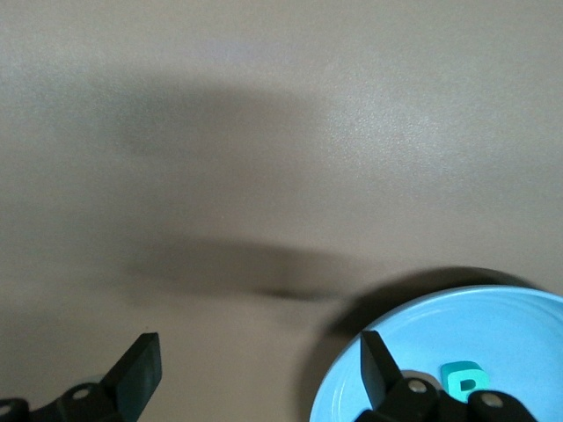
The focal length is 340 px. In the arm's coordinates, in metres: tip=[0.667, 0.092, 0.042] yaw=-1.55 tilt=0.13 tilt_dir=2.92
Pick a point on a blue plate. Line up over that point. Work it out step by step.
Blue plate: at (501, 329)
Spot straight below the gripper: (267, 292)
Gap right in the picture: about 0.144 m
Gap up in the picture: about -0.024 m
Picture right, in the arm's axes = (cos(yaw), sin(yaw)) = (cos(-1.55), sin(-1.55)) = (0.021, -1.000)
Picture up, in the arm's axes = (-sin(yaw), cos(yaw)) = (1.000, 0.021)
Move = gap right * picture right + gap up * picture up = 0.144 * (0.021, -1.000) + (-0.024) * (1.000, 0.021) = (-0.021, -0.145) m
Target = tip + move = (0.667, 0.092) + (-0.021, -0.145) = (0.646, -0.053) m
Distance to move = sqrt((-0.021)^2 + (-0.145)^2) = 0.147 m
Lined up before the move (within 0.02 m)? 0.147 >= 0.02, so no
